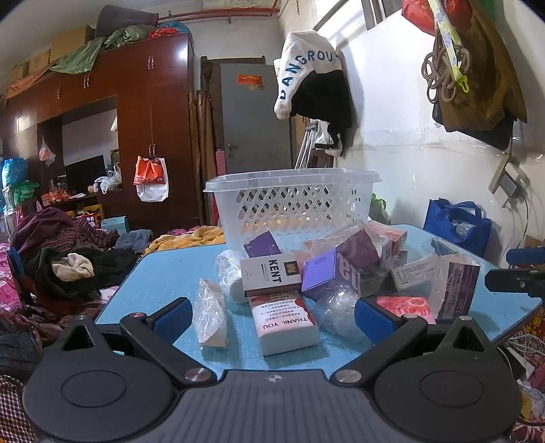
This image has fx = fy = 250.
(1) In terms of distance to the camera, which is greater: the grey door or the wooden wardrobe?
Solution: grey door
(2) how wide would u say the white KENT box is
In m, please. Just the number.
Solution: 0.04
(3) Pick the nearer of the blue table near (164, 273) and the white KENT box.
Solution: white KENT box
